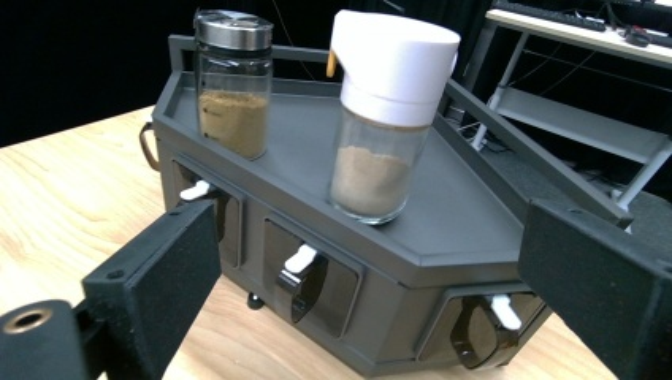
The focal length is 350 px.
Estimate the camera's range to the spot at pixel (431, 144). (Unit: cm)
36.4 centimetres
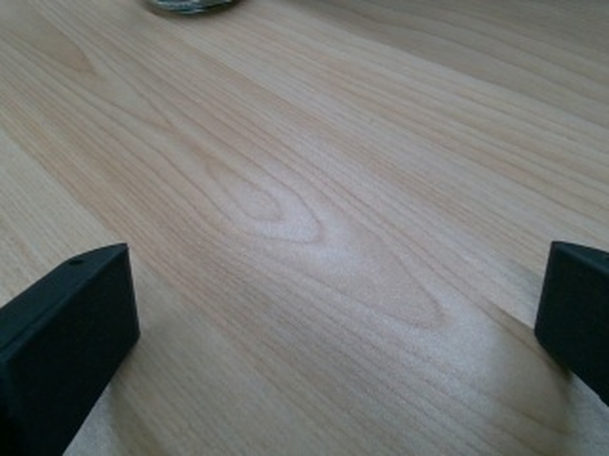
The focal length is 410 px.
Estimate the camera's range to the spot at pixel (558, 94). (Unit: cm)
18.4 centimetres
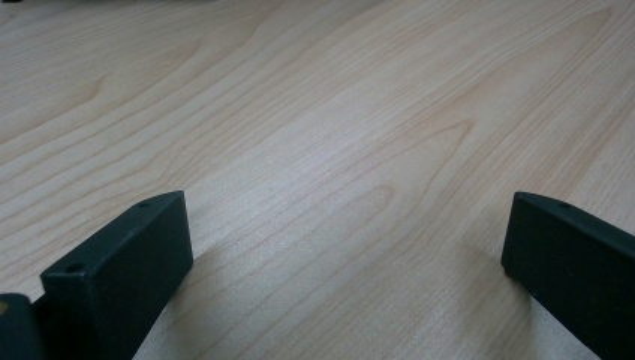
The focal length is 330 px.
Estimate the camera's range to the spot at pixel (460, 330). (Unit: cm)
8.4 centimetres
